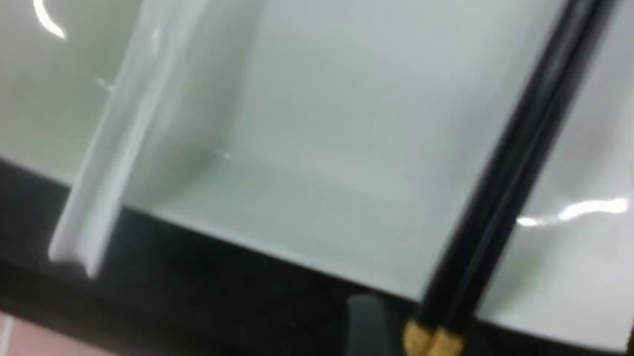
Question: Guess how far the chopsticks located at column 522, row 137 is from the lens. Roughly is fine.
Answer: Roughly 186 mm

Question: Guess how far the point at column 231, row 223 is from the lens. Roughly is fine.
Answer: Roughly 187 mm

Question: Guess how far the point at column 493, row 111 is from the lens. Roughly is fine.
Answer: Roughly 190 mm

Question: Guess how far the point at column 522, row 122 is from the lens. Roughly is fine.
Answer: Roughly 186 mm

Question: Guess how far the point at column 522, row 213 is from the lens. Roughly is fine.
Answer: Roughly 193 mm

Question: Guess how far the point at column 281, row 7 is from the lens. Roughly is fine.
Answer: Roughly 185 mm

